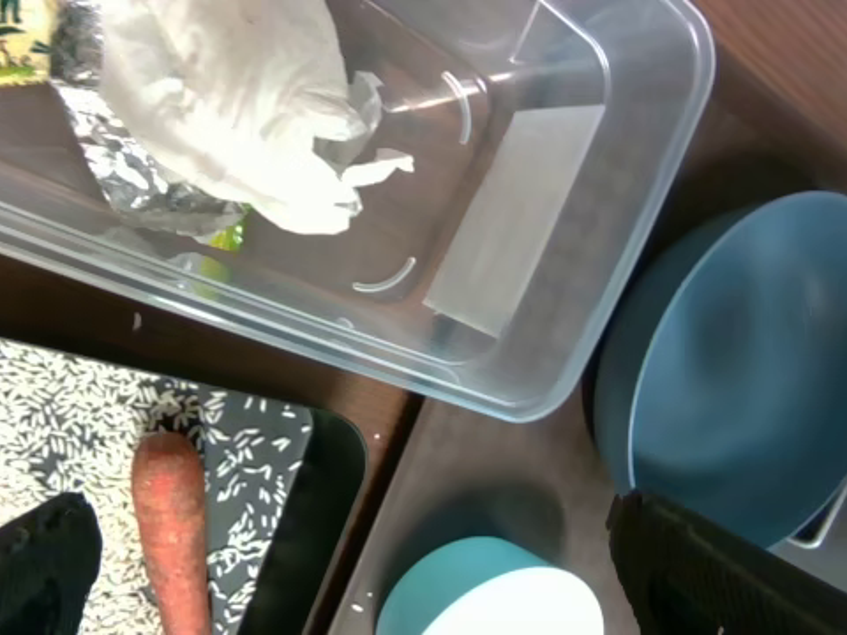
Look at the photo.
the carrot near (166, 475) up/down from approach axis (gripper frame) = down by 7 cm
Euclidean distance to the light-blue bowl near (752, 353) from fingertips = 36 cm
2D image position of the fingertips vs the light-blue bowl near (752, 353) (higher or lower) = lower
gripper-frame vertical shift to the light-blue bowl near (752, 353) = down by 10 cm
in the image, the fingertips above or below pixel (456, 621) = above
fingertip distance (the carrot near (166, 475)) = 14 cm
